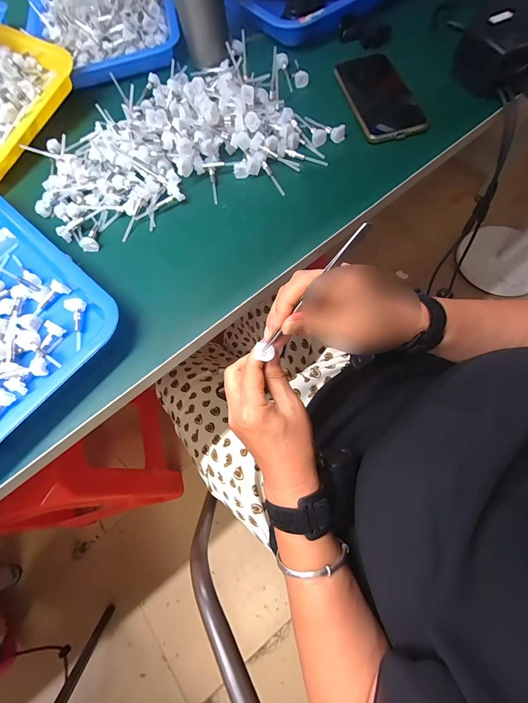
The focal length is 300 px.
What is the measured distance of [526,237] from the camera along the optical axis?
100.7 centimetres

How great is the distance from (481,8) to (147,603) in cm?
140.4

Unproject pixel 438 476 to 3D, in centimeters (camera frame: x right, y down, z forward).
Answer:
(13.0, 9.4, 22.1)

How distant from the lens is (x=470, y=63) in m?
0.366

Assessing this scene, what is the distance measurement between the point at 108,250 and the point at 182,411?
0.289 metres

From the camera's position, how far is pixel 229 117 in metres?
0.369

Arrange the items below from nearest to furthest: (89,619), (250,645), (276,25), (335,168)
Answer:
(335,168) < (276,25) < (250,645) < (89,619)

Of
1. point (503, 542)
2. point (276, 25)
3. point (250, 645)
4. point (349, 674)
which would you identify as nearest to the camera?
point (503, 542)

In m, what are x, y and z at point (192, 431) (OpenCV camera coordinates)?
(-0.121, 0.136, 0.505)

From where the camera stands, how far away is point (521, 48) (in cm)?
33.7

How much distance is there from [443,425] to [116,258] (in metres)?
0.380

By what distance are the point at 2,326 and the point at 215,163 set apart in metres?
0.306

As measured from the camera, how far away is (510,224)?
129.0 centimetres

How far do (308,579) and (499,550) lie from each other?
145mm

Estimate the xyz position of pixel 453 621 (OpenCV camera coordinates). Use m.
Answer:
(0.112, 0.161, 0.176)

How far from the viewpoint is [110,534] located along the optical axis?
92.9cm

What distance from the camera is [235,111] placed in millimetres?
373

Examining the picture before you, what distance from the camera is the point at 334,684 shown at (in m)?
0.229

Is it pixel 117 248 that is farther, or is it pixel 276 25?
pixel 276 25

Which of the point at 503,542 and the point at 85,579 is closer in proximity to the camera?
the point at 503,542

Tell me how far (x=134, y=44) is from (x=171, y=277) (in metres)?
0.442

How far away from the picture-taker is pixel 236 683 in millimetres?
291

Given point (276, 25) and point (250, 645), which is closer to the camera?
point (276, 25)
